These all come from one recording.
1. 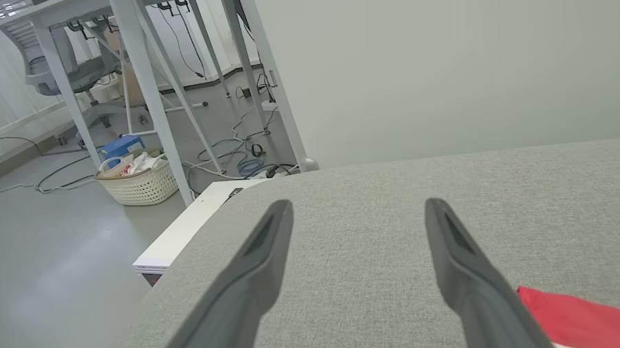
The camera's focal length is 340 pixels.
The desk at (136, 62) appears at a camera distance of 1.043 meters.
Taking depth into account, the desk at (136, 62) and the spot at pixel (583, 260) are 1.153 meters apart.
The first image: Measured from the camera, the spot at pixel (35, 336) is 1.141 meters away.
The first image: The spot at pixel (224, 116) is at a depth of 2.299 meters.
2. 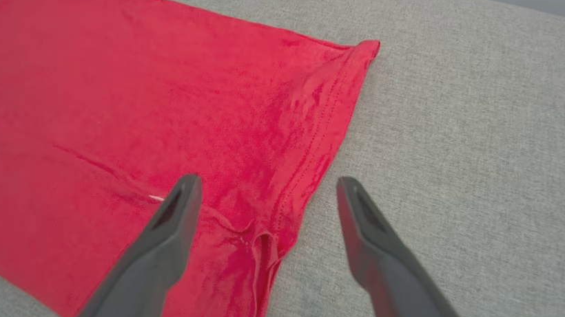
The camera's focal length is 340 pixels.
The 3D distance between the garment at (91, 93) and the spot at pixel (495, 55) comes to 0.315 meters.
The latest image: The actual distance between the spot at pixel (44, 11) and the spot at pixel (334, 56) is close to 0.259 meters.
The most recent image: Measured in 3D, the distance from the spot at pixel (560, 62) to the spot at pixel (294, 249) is 0.263 meters.
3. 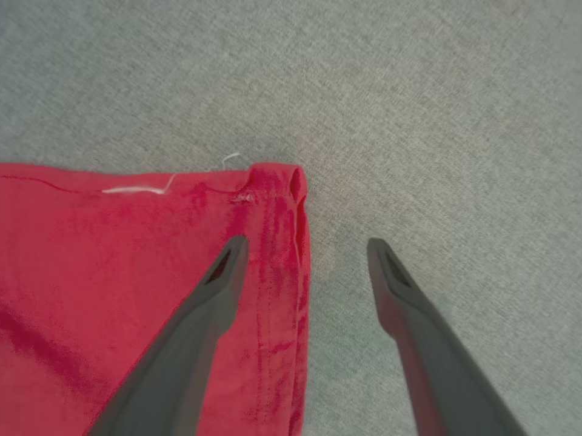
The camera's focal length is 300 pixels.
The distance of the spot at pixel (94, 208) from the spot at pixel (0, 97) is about 0.066 meters.
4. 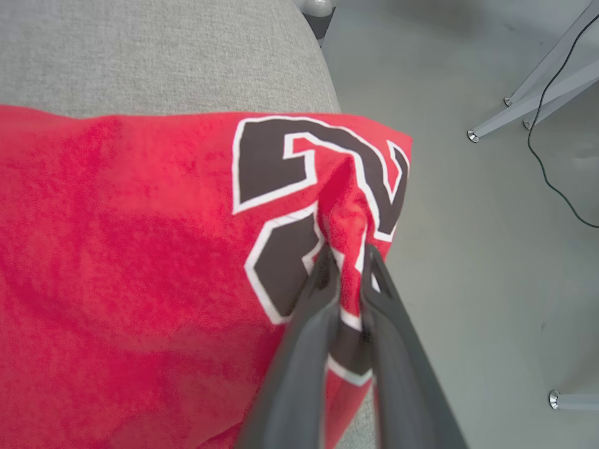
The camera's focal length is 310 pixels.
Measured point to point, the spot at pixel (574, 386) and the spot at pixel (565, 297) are 0.216 meters apart.
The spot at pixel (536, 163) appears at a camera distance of 0.843 meters.
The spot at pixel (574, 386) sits 0.642 meters from the camera.
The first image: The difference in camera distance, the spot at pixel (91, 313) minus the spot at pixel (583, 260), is 0.912 meters.
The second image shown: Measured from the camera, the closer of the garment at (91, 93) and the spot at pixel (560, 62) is the garment at (91, 93).
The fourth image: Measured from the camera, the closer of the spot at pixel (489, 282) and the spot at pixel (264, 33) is the spot at pixel (264, 33).
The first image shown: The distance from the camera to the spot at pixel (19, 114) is 2.968 meters.
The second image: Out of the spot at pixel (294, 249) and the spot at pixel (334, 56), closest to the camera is the spot at pixel (294, 249).
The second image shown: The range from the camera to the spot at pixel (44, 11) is 0.281 meters.
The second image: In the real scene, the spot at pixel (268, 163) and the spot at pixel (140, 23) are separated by 0.177 meters, point to point.
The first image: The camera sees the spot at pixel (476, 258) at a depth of 0.075 meters.
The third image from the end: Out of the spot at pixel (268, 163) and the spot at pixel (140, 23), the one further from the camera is the spot at pixel (140, 23).
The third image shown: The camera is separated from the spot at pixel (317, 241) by 0.141 meters.
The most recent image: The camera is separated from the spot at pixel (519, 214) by 0.776 meters.
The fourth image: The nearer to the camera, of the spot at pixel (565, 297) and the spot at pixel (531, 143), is the spot at pixel (565, 297).
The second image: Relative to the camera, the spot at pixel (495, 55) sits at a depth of 0.278 meters.
